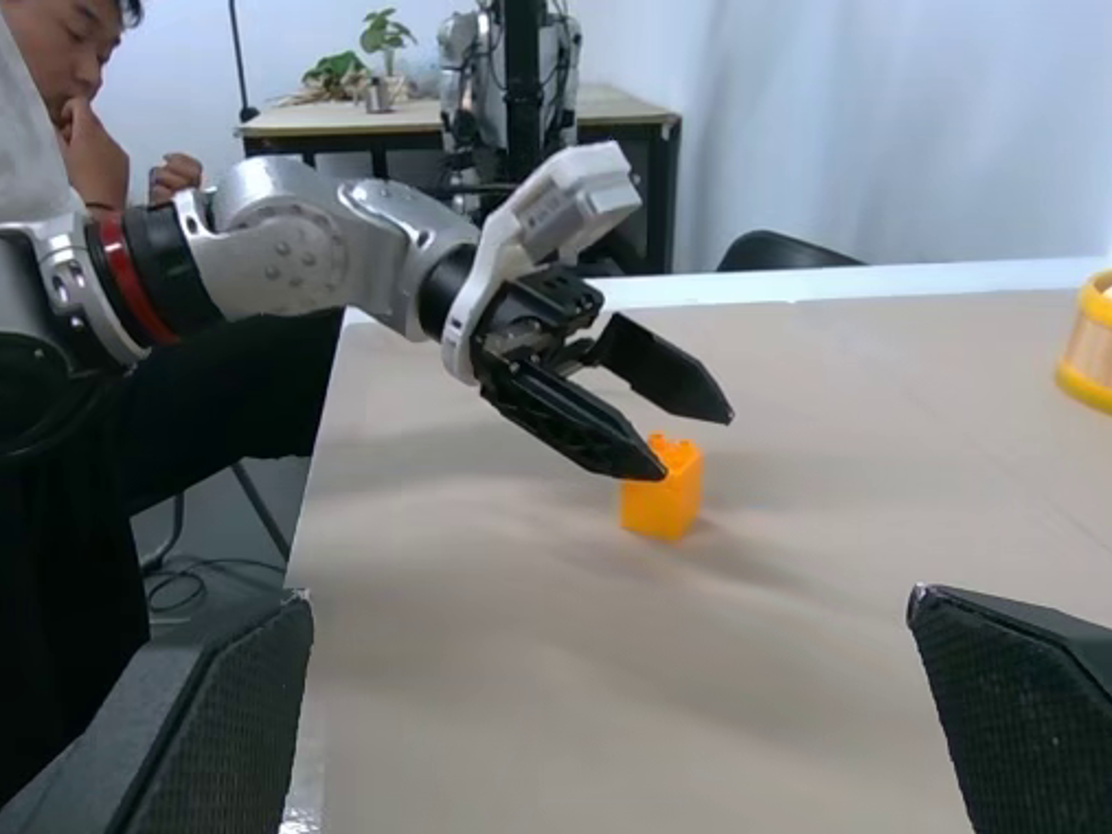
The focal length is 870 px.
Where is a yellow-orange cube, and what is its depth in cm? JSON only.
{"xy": [656, 510], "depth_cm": 40.6}
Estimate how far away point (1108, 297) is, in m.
0.55
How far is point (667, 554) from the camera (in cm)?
39.9
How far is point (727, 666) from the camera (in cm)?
33.1
